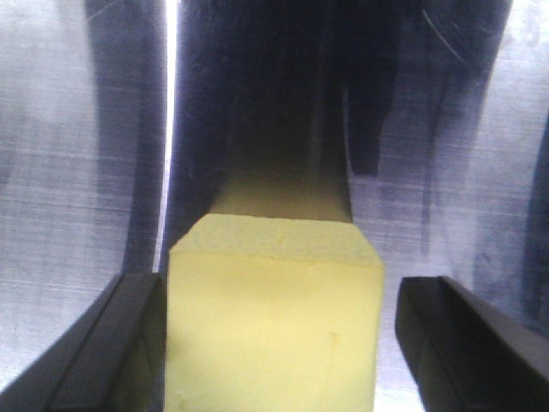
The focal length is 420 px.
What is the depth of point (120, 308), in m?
0.090
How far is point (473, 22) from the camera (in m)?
0.155
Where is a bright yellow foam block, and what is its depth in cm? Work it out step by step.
Location: (275, 298)
Endpoints: (168, 312), (378, 318)
Span in pixels = sqrt((378 - 168)^2 + (318 - 312)^2) = 210 px
Physical span ≈ 5.3 cm
Distance from the camera = focal length * physical span / span in pixels = 420 * 5.3 / 210 = 10.6 cm
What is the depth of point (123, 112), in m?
0.162
